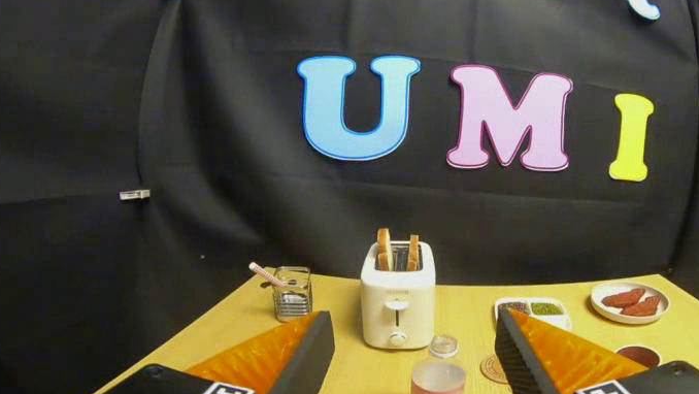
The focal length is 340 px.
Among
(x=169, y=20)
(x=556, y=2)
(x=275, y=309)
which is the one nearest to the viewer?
(x=275, y=309)

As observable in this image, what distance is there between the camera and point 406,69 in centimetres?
79.4

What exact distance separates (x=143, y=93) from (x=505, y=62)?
1069mm

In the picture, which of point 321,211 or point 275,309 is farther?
point 321,211

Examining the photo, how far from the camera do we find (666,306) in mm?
449

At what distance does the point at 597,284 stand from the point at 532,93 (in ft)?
2.03

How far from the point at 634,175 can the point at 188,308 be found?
1504 mm

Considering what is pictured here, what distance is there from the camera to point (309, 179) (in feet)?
2.81

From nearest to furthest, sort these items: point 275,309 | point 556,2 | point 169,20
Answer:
point 275,309
point 556,2
point 169,20

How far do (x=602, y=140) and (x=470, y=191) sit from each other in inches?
17.60

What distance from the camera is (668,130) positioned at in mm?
720

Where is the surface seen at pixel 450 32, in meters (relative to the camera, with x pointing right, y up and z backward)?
(0.246, 0.500, -0.765)

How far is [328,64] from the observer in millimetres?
813

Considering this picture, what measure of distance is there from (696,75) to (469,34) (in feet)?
3.14

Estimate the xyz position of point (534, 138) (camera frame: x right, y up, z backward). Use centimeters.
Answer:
(48.3, 17.6, -78.2)

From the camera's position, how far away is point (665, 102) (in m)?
0.70

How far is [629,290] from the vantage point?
579mm

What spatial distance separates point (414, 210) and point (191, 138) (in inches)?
26.04

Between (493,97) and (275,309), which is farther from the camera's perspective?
(493,97)

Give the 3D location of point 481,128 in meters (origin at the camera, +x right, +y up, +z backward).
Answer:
(0.333, 0.201, -0.795)

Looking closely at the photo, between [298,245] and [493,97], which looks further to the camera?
[298,245]

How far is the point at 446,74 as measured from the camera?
785mm

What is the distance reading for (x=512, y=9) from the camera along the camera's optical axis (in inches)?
28.71
